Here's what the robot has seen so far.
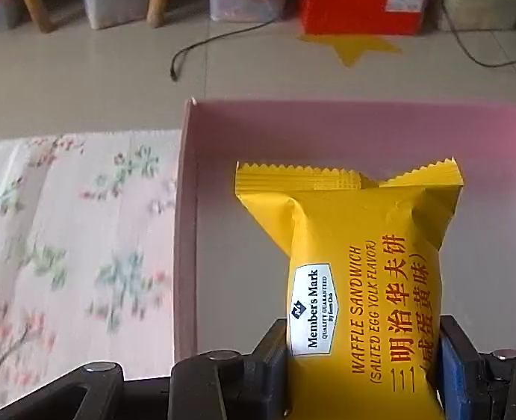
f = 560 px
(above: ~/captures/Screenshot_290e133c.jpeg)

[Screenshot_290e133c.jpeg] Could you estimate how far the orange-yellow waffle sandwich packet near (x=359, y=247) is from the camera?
Approx. 138 mm
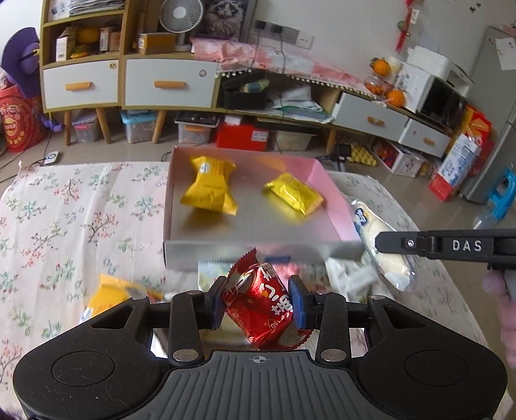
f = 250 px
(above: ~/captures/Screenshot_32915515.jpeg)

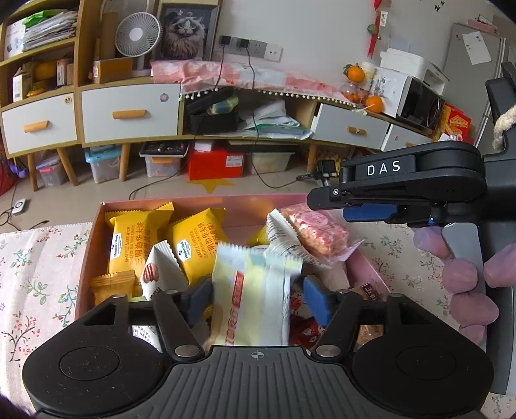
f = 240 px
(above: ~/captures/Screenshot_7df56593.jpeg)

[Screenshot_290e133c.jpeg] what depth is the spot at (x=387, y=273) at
Approx. 131 mm
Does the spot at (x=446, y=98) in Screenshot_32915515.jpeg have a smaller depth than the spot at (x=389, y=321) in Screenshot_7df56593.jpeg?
No
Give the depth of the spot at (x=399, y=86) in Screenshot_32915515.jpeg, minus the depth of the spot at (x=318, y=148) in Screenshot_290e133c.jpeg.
855 mm
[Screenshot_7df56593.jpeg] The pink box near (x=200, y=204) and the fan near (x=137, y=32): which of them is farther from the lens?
The fan
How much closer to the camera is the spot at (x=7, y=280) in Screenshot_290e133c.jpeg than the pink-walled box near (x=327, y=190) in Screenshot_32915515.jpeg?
123 mm
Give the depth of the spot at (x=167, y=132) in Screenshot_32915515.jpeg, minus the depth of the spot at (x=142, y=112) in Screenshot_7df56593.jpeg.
401 mm
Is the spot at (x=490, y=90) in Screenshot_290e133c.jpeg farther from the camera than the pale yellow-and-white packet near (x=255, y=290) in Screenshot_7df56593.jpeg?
Yes
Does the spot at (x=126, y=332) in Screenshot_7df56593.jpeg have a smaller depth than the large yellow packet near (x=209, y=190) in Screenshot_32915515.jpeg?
Yes
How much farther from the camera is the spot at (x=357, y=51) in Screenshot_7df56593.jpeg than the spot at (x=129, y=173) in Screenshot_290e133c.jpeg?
686 mm
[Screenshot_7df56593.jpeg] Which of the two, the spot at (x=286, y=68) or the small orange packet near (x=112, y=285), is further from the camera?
The spot at (x=286, y=68)
